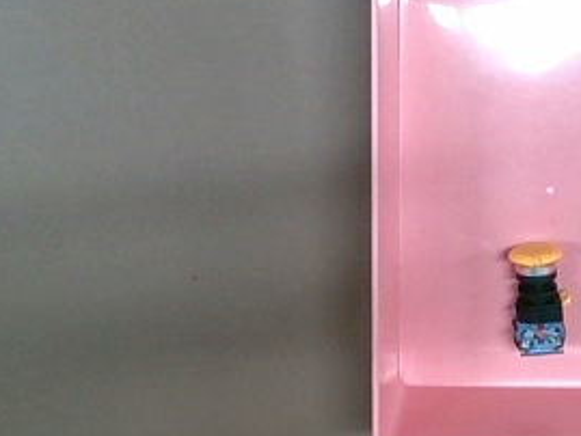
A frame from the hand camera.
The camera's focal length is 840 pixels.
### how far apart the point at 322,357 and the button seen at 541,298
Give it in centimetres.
Around 17.3cm.

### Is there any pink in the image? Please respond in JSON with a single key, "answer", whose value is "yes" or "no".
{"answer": "yes"}

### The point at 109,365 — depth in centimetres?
It's roughly 67.9cm from the lens.

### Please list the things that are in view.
Push-button switch, pink tray, grey surface

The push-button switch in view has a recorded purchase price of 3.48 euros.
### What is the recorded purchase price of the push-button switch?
3.48 euros

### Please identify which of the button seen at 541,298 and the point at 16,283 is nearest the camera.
The button seen at 541,298 is closer.

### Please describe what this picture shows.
The picture shows a push-button switch with a yellow-orange cap and a black and blue body lying in a pink tray, beside a plain grey surface.

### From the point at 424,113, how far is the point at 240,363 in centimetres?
That's roughly 23.7cm.

